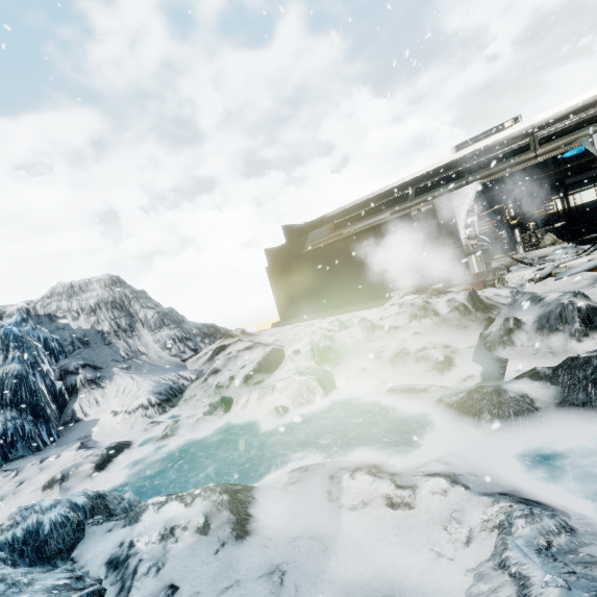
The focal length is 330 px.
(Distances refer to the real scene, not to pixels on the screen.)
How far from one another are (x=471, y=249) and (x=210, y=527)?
998 cm

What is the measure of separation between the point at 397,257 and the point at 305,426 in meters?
7.74

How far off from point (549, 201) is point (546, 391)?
15.4 meters

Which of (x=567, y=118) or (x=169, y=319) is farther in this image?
(x=169, y=319)

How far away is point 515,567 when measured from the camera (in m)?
2.24

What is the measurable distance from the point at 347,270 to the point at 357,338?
5.59 m

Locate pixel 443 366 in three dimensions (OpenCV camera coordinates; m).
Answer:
(2.60, 1.24, 6.08)

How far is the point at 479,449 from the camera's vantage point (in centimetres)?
391

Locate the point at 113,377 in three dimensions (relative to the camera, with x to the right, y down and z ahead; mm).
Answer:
(-6544, 2815, 11377)

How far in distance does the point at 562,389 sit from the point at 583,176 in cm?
1535

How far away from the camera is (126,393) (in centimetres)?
1020

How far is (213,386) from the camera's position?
9219 mm

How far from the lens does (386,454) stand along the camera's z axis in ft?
14.6

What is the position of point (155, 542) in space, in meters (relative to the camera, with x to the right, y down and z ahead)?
(-1.45, 2.48, 3.23)

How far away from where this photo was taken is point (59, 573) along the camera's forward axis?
9.90 ft

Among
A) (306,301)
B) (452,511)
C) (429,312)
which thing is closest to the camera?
(452,511)

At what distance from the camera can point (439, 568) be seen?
2.48 metres

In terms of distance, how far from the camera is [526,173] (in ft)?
49.4

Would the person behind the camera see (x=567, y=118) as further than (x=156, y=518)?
Yes

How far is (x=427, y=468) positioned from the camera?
3649mm

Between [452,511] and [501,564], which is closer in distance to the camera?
[501,564]

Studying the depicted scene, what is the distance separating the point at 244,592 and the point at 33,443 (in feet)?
28.7

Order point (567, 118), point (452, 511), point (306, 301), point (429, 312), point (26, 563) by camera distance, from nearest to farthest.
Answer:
point (452, 511) < point (26, 563) < point (429, 312) < point (567, 118) < point (306, 301)
